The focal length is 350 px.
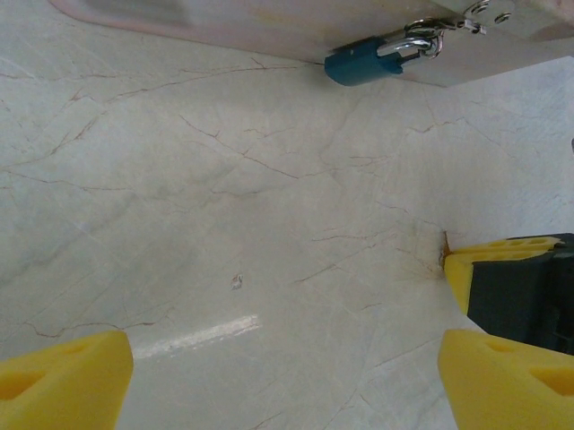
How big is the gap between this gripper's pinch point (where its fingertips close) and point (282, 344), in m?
0.08

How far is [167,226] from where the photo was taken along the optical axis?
13.2 centimetres

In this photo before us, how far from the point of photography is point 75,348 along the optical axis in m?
0.08

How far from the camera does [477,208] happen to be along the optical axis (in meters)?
0.27

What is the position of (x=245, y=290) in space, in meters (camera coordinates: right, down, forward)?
(-0.016, 0.032, 0.153)

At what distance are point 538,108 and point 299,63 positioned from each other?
29.0 centimetres

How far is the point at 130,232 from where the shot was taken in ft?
0.41

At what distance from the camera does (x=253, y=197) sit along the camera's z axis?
153 mm

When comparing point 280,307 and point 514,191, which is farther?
point 514,191

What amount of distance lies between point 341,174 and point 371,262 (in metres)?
0.06

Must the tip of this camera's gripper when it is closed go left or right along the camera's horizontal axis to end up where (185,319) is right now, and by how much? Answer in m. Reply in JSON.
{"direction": "left", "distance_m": 0.039}

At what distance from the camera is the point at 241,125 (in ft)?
0.49

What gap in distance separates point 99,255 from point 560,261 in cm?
20.8

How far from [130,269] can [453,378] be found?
10.6cm

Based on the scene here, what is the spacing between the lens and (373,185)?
0.652 ft

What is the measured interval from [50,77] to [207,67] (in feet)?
0.18

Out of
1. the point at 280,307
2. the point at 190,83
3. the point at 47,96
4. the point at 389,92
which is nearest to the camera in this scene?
the point at 47,96

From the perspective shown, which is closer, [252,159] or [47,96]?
[47,96]

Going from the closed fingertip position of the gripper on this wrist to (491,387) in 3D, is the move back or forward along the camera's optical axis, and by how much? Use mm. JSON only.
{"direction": "back", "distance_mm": 21}

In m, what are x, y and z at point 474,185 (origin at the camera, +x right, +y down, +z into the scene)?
(0.147, -0.023, 0.266)

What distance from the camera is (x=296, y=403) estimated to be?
173mm

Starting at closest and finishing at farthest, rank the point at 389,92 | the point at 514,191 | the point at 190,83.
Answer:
the point at 190,83
the point at 389,92
the point at 514,191

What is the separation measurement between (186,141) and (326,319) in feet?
0.37

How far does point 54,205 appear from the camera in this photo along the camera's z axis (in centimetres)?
11.1

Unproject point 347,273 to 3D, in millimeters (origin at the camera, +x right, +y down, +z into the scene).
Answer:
(35, 31, 190)

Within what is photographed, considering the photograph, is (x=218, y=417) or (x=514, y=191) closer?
(x=218, y=417)

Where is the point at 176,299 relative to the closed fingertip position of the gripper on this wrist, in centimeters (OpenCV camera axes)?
(-4.1, -0.3, 4.2)
